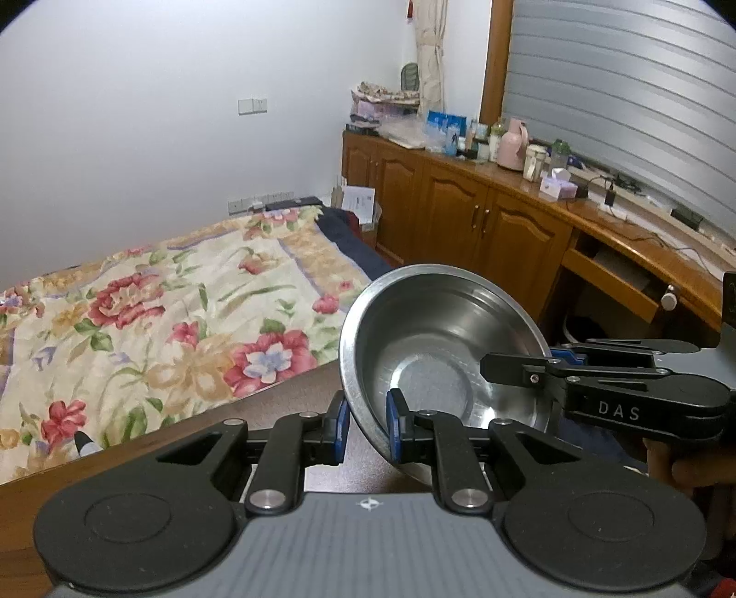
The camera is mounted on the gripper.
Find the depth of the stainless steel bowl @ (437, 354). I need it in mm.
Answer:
Close to 205mm.
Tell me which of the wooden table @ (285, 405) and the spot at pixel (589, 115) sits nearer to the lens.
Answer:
the wooden table @ (285, 405)
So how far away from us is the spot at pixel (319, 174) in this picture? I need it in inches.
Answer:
Looks like 76.9in.
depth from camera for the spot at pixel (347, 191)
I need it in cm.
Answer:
184.2cm from the camera.
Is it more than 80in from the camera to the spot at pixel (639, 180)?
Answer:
No
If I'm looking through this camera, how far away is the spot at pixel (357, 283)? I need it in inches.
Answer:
36.2in or so.
